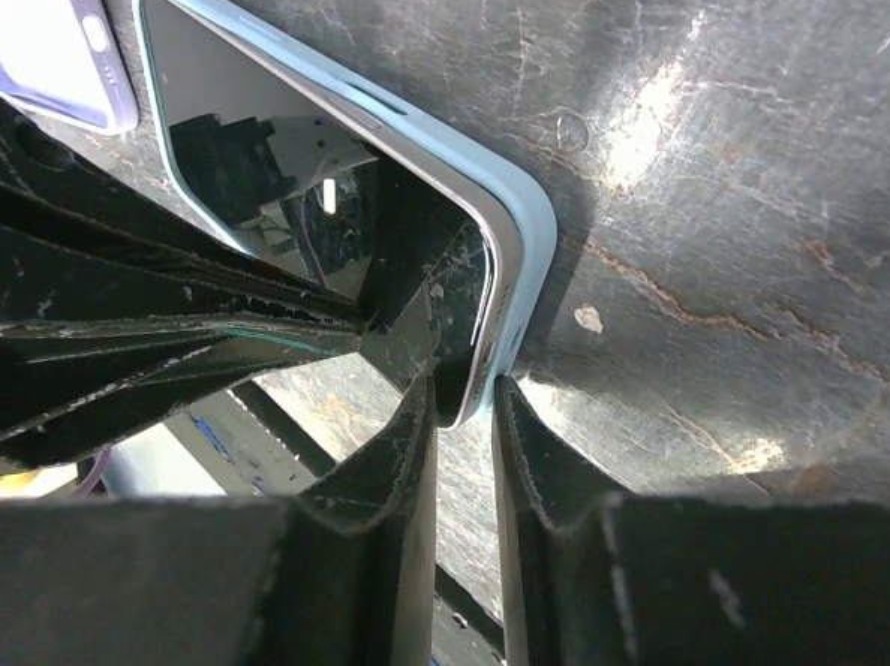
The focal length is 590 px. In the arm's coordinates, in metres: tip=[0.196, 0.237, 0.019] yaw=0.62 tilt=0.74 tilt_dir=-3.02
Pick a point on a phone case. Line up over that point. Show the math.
Phone case: pixel (507, 183)
Spot straight below the gripper: (468, 389)
Gap right in the image ≈ 0.008 m
Gap up in the image ≈ 0.054 m
Image right, in the arm's axes = (cos(yaw), sin(yaw)) = (cos(0.62), sin(0.62)) = (0.814, 0.581)
Image up, in the arm's axes = (-sin(yaw), cos(yaw)) = (-0.581, 0.814)
Move = gap right × image right + gap up × image up = 0.008 × (0.814, 0.581) + 0.054 × (-0.581, 0.814) = (-0.025, 0.049) m
Target = tip + move = (0.196, 0.237) + (-0.025, 0.049) = (0.171, 0.286) m
Distance to move = √((-0.025)² + 0.049²) = 0.055 m
Lined up before moving (within 0.02 m)? 0.055 ≥ 0.02, so no
